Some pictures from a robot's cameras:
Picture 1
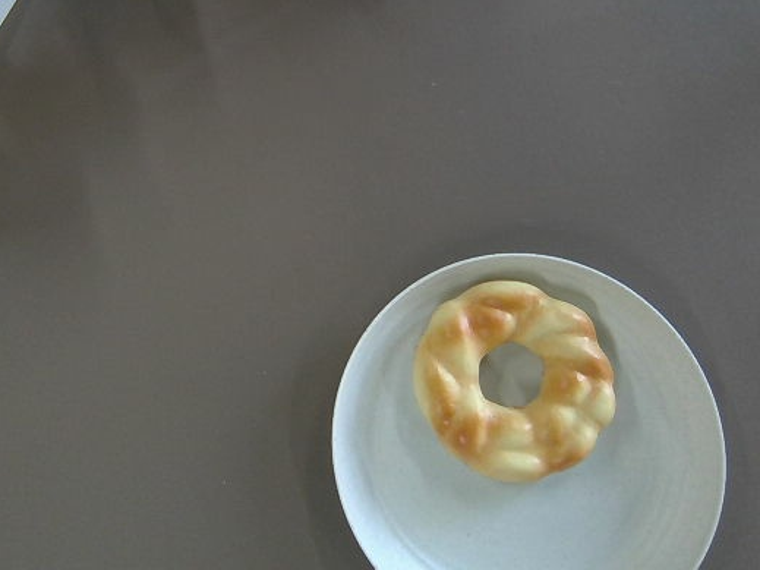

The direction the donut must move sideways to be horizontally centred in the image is left.
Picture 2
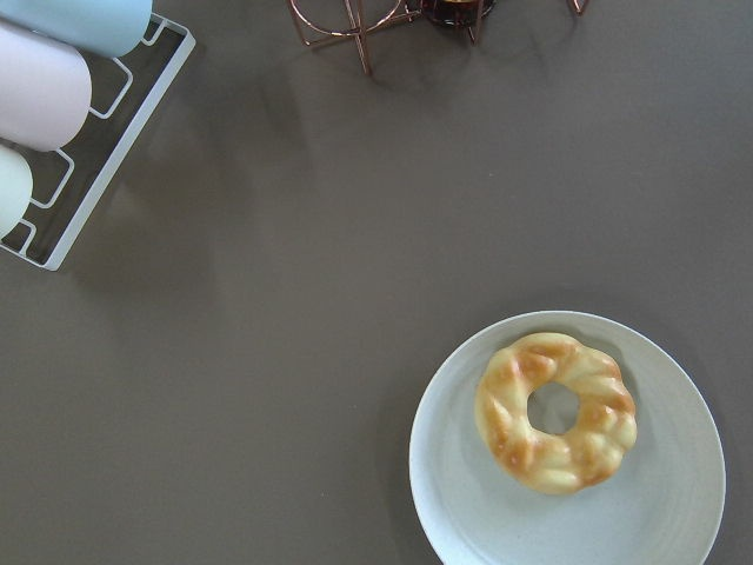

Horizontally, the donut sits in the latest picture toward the right.
